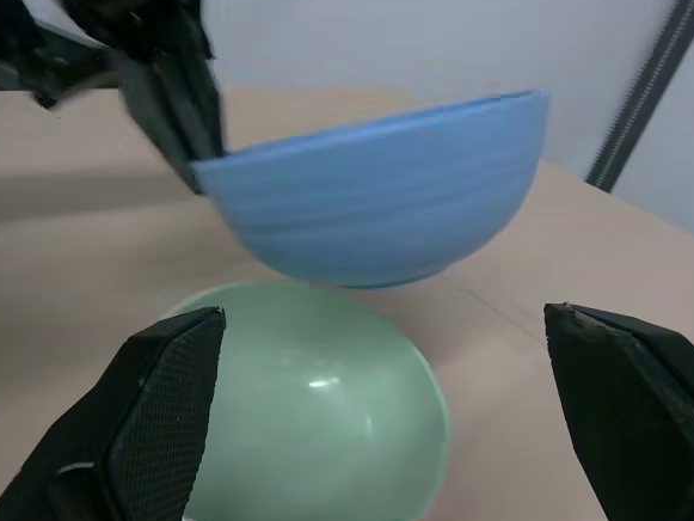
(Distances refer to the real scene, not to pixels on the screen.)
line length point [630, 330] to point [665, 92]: 97.3 centimetres.
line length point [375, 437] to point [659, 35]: 93.7 centimetres.
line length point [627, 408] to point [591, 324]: 1.7 centimetres.
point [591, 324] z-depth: 8.2 centimetres.
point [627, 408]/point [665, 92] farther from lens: Point [665, 92].
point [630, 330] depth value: 7.5 centimetres.
